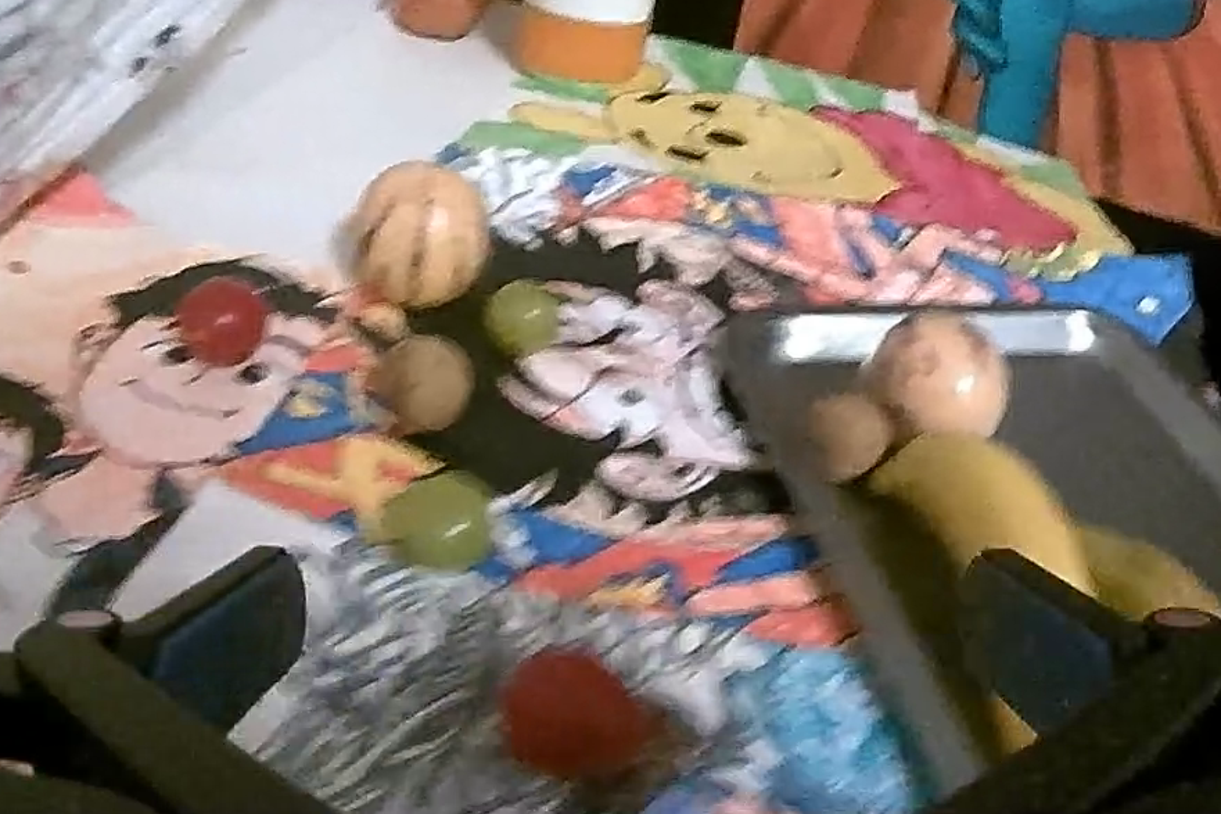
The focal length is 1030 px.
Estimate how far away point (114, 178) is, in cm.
40.1
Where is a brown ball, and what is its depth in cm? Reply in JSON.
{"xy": [417, 226], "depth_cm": 35.5}
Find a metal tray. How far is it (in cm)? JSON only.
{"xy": [1103, 420], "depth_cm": 39.0}
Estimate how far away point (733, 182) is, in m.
0.54
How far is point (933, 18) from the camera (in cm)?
88.3
